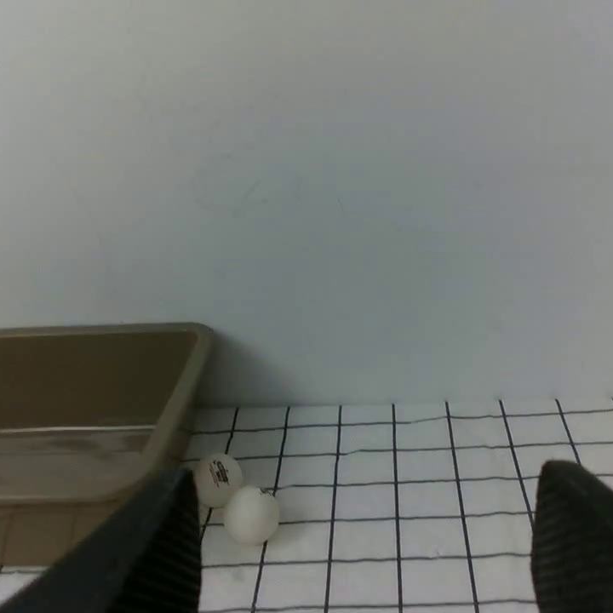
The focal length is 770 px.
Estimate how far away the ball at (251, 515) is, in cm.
52.2
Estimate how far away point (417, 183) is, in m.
0.591
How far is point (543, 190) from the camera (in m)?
0.583
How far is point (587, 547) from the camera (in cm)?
9.3
